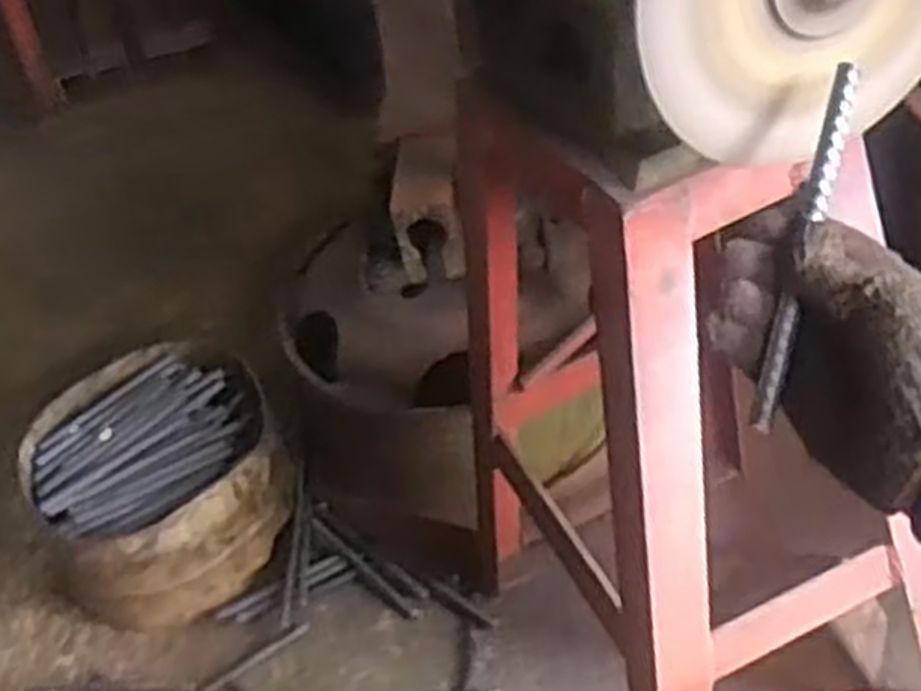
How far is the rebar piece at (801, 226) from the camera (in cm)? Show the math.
Edge pixels: (850, 62), (754, 428)
Actual size ≈ 18.8 cm
Size in pixels = √((850 − 754)² + (428 − 62)²) = 378 px
Focal length ≈ 1100 px
Depth = focal length × actual size / size in pixels = 1100 × 18.8 / 378 = 54.7 cm
